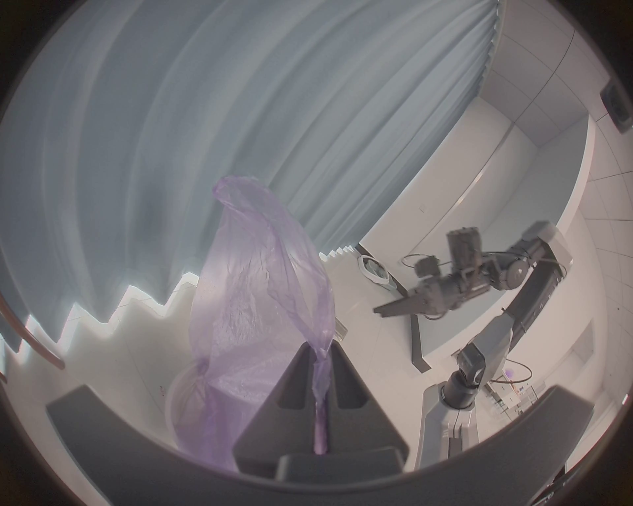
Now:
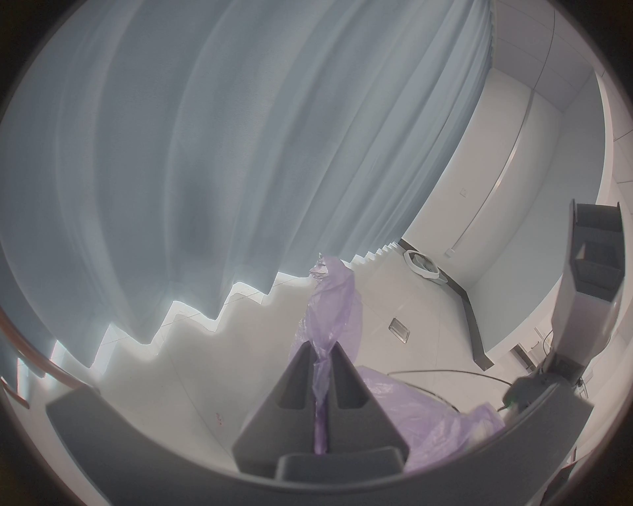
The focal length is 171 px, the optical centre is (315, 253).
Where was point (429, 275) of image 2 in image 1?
[379, 280]
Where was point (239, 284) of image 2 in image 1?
[189, 275]
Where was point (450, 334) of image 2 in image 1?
[390, 336]
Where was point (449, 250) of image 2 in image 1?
[402, 259]
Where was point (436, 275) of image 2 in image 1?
[386, 281]
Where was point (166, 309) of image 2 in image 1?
[122, 293]
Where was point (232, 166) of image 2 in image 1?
[181, 180]
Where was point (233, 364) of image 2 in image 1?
[177, 346]
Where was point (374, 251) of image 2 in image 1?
[327, 253]
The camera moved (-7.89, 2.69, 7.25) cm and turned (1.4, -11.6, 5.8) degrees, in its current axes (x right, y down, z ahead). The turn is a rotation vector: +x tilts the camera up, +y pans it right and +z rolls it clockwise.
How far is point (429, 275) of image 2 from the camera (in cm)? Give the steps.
Same point in image 1: (379, 280)
Lens distortion: too large to triangulate
Depth by eye ≈ 144.3 cm
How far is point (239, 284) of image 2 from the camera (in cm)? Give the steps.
Same point in image 1: (189, 275)
Lens distortion: too large to triangulate
Depth by eye ≈ 60.3 cm
